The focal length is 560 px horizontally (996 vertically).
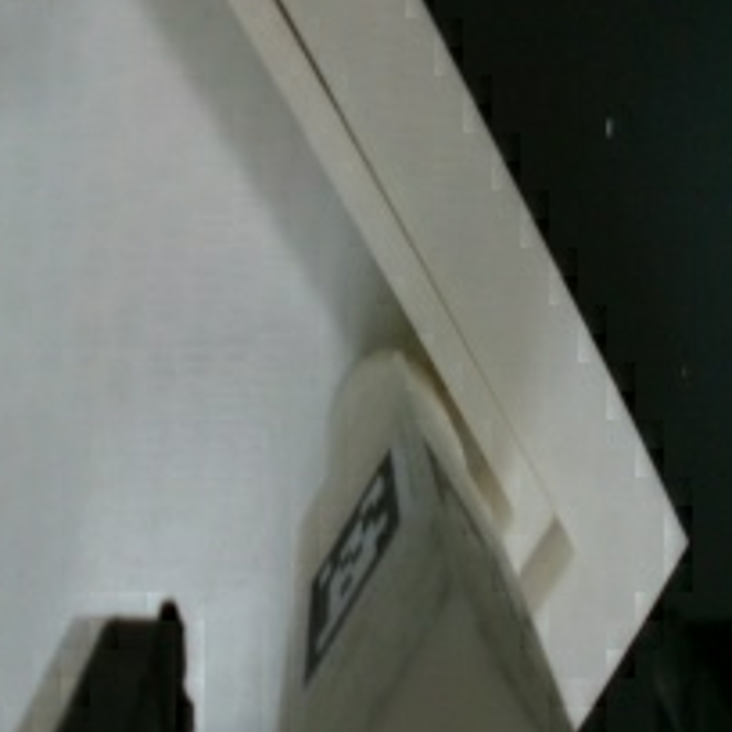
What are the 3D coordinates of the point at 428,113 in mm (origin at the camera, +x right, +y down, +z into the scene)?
(13, -29, 116)

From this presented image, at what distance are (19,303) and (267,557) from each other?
70mm

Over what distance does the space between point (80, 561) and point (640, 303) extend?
6.02 inches

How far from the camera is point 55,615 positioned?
152mm

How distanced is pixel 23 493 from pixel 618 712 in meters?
0.168

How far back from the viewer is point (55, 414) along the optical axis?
0.476ft

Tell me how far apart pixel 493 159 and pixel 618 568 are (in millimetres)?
62

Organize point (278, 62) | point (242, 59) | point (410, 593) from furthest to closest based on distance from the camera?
1. point (242, 59)
2. point (278, 62)
3. point (410, 593)

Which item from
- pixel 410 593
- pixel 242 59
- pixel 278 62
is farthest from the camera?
pixel 242 59

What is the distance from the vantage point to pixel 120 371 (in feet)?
0.475

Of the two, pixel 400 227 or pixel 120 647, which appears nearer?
pixel 120 647

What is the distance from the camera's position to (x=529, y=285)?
0.122 meters

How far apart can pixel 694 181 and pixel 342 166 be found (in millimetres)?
97

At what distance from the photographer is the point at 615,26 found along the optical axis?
0.142 meters

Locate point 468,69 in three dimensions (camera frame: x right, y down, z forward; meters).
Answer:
(0.026, -0.042, 0.141)

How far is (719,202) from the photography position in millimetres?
149

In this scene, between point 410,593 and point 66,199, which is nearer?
point 410,593

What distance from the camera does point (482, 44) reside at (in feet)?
0.462

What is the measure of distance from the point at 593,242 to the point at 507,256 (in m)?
0.041

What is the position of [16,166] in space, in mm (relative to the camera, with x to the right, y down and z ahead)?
(-83, -27, 137)

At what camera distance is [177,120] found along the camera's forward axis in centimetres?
13.8

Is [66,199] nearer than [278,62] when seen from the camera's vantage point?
No

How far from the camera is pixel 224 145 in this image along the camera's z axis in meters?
0.139
